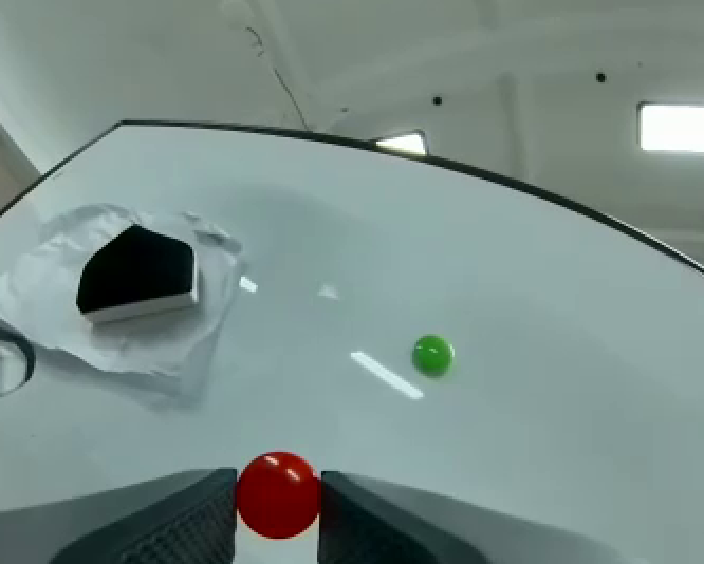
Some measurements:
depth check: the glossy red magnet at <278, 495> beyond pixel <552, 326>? No
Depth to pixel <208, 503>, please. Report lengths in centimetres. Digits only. 7.0
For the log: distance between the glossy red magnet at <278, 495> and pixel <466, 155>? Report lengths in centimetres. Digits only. 265.0
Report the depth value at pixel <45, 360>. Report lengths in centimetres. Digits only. 20.4
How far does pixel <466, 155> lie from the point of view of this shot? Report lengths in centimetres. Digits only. 236.9
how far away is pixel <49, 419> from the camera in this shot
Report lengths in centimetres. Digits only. 17.2
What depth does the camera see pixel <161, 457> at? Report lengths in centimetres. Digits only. 17.4
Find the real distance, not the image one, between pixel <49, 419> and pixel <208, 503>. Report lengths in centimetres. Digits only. 23.6
